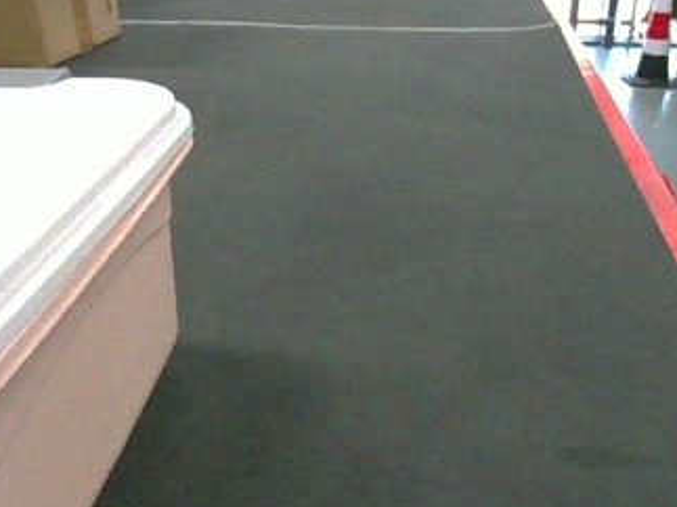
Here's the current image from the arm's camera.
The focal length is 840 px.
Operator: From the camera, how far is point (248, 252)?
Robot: 69.0 centimetres
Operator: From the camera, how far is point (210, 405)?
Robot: 49.2 centimetres
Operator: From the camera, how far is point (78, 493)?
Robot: 37.8 centimetres
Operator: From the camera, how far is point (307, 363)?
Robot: 53.2 centimetres
